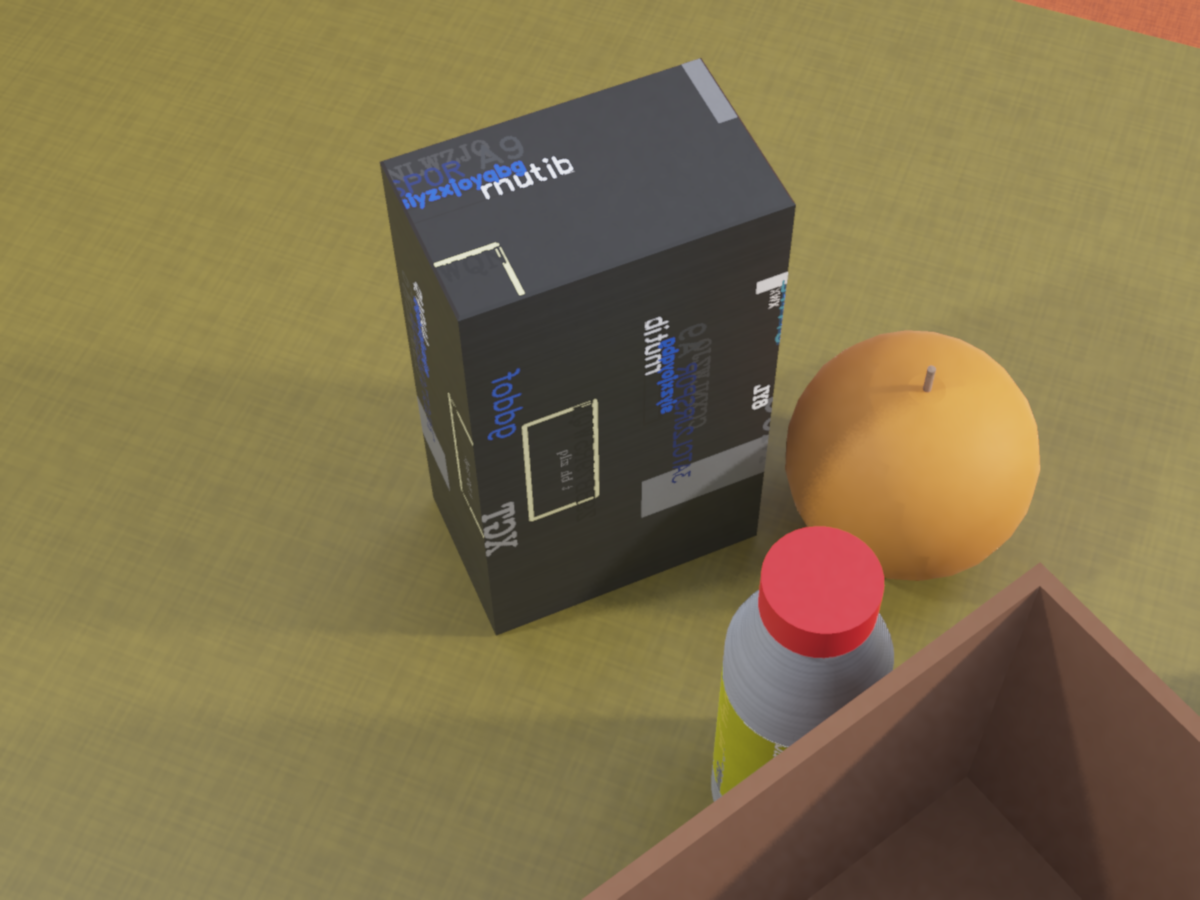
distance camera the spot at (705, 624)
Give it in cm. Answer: 59.1 cm
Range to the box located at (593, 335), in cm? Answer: 48.0 cm
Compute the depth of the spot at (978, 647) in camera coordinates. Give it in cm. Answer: 46.4 cm
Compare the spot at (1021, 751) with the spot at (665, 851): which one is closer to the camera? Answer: the spot at (665, 851)
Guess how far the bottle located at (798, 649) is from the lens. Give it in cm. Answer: 45.6 cm
